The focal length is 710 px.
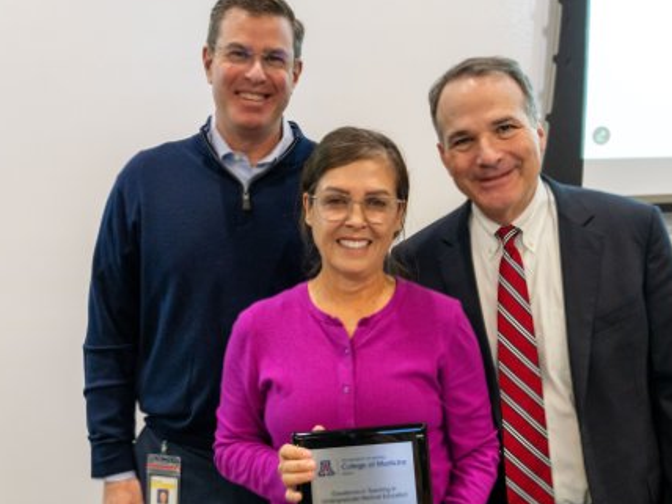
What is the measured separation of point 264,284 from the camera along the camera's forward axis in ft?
4.85

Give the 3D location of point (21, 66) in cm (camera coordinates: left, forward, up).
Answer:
(89, 215, 53)

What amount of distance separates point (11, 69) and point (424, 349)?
1.59m

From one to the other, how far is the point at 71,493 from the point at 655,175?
83.0 inches

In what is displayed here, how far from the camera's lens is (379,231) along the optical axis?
1.21 metres

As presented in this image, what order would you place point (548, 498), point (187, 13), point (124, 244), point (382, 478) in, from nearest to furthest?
point (382, 478), point (548, 498), point (124, 244), point (187, 13)

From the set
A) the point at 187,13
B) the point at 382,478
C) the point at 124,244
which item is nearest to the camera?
the point at 382,478

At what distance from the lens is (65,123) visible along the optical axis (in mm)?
2174

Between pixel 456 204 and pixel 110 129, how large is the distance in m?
1.08

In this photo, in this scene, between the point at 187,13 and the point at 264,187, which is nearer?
the point at 264,187

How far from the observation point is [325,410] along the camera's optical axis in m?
1.15

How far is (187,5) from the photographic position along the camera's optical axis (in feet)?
7.03

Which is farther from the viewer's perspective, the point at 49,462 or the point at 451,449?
the point at 49,462

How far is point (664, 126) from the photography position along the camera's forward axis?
7.09 feet

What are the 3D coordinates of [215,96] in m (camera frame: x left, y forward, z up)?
(0.24, 1.50, 0.32)

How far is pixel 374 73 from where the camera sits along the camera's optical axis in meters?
2.21

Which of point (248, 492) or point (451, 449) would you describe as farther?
point (248, 492)

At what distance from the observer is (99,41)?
2.15 metres

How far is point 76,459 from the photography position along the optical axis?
2.27 metres

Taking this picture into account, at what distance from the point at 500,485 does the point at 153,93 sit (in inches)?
59.8

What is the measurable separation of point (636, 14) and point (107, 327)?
5.75 feet

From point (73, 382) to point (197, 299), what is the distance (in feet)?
3.23

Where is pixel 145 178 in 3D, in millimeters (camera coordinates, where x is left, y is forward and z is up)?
(397, 1540, 154)
